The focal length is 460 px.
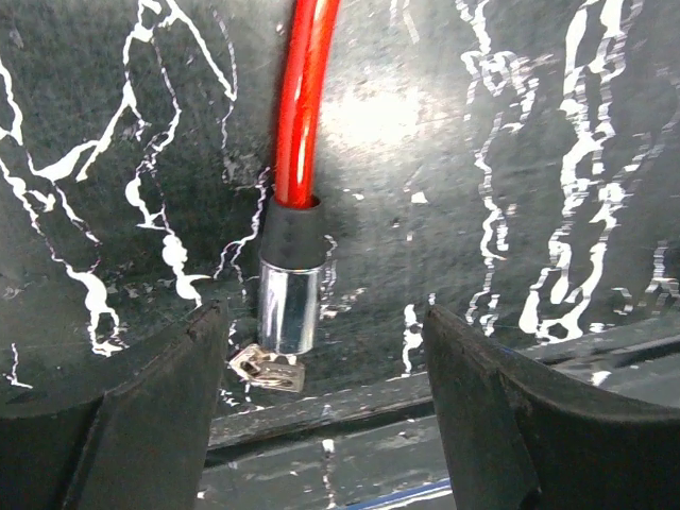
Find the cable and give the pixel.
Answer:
[301, 106]

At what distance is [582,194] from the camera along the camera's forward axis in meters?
0.207

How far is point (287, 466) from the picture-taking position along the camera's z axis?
0.807ft

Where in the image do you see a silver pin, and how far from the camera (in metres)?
[291,307], 0.173 metres

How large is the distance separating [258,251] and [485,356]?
0.344 ft

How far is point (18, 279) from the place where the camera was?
0.160m

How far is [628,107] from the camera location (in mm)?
191

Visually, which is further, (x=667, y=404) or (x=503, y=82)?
(x=667, y=404)

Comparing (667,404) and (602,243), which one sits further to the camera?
(667,404)

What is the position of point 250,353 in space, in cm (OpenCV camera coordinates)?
(-3.9, 4.3, 19.9)

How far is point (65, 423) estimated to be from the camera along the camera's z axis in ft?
0.193

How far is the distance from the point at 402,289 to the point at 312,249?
0.191 feet

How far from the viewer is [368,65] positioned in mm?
157

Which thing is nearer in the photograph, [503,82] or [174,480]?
[174,480]

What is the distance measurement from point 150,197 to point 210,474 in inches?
6.09

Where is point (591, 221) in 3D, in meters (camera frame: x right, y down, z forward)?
(0.117, -0.016, 0.215)

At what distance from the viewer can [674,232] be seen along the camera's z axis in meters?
0.233

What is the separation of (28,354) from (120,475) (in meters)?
0.132

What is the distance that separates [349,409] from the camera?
23.5 centimetres
